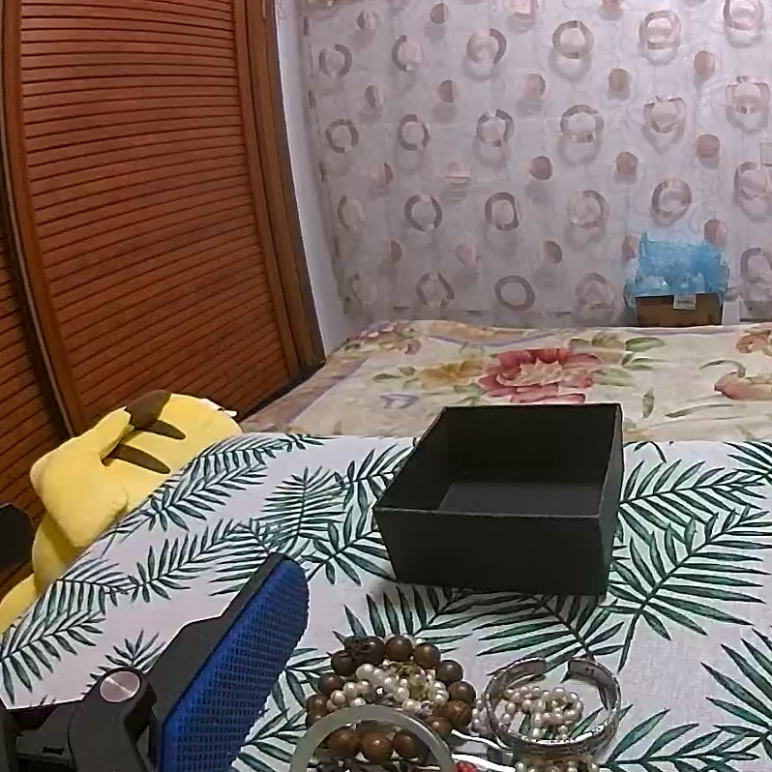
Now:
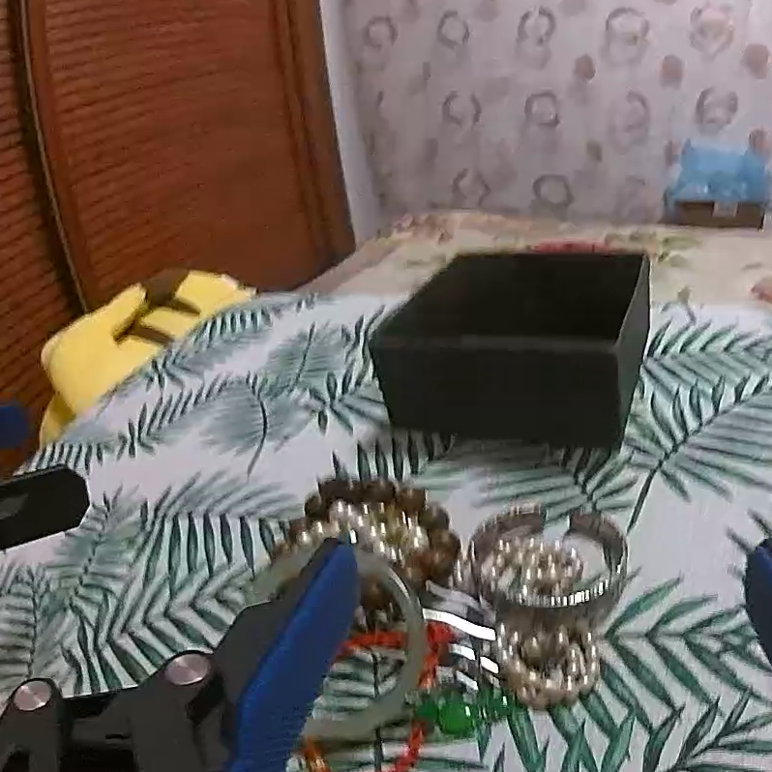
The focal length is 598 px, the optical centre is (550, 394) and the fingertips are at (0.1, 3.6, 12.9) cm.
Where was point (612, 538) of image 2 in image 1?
[605, 680]
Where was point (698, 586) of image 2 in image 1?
[683, 715]
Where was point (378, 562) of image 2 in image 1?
[407, 716]
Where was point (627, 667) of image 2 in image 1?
out of view
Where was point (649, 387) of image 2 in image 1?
[627, 531]
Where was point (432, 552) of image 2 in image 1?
[453, 704]
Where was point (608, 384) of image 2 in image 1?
[594, 545]
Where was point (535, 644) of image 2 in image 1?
out of view
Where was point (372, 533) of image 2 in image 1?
[398, 689]
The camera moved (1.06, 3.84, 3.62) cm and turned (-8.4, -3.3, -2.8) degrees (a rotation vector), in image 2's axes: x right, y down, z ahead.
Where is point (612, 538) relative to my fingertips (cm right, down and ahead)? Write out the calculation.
Match in image 1: (605, 680)
Lens distortion: too large to triangulate
Depth ≈ 23.5 cm
Right of the camera ≈ 2.5 cm
Down from the camera ≈ 5.8 cm
Offset = (right, down, depth) - fingertips = (2.5, 5.8, 23.5) - (0.1, 3.6, 12.9) = (2.4, 2.2, 10.6) cm
Would closing now pinch that exact spot? no
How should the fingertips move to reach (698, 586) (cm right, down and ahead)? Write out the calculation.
Match in image 1: (683, 715)
Lens distortion: too large to triangulate
Depth ≈ 21.5 cm
Right of the camera ≈ 5.7 cm
Down from the camera ≈ 7.3 cm
Offset = (right, down, depth) - fingertips = (5.7, 7.3, 21.5) - (0.1, 3.6, 12.9) = (5.6, 3.7, 8.6) cm
Would closing now pinch that exact spot? no
